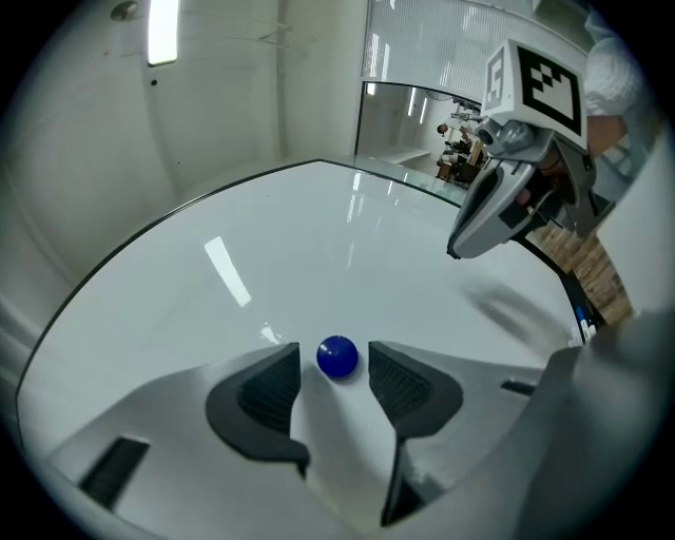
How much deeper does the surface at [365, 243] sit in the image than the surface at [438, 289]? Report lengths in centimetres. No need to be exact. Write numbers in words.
four centimetres

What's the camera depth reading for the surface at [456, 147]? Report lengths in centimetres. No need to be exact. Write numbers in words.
two hundred forty-two centimetres

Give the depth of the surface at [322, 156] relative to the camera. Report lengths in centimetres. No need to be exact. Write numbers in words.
two hundred nine centimetres

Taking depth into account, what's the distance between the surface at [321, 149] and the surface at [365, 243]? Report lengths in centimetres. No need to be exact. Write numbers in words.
two hundred fifty centimetres

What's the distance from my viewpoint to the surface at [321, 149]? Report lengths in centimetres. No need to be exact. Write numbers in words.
two hundred two centimetres

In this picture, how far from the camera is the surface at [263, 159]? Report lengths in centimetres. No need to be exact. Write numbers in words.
two hundred five centimetres

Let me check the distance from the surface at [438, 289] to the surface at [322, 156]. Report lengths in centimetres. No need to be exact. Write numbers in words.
two hundred fifty-seven centimetres

